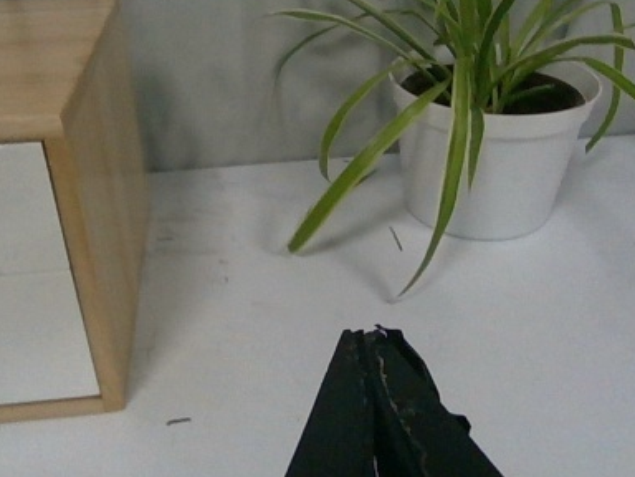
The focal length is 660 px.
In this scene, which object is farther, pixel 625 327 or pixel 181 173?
pixel 181 173

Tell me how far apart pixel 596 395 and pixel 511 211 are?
0.183 m

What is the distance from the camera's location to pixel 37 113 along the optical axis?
12.27 inches

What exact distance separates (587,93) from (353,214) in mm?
234

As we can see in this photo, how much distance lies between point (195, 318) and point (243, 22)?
0.285 m

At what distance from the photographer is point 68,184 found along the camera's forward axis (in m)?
0.330

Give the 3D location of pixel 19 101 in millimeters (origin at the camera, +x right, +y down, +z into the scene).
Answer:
(-154, -70, 326)

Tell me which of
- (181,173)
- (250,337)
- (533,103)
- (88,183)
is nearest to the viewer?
(88,183)

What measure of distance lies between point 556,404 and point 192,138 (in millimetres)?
422

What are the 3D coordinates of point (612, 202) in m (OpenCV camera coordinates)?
(0.287, -0.035, 0.656)

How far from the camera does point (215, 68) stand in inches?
24.87

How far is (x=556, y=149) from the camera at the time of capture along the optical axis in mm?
559

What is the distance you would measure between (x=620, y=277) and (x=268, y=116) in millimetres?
359

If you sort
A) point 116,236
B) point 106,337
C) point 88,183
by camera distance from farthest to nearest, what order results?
1. point 116,236
2. point 106,337
3. point 88,183

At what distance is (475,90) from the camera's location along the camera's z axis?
568 mm

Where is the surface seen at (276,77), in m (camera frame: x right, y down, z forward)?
(-0.041, -0.162, 0.650)

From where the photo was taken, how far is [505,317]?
52.1 cm

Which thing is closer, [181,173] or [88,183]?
[88,183]

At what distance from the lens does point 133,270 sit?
0.504m

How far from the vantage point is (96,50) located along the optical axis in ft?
1.349

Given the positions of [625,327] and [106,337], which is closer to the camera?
[106,337]

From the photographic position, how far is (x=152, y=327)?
503 mm

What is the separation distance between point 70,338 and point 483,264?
34.5 centimetres
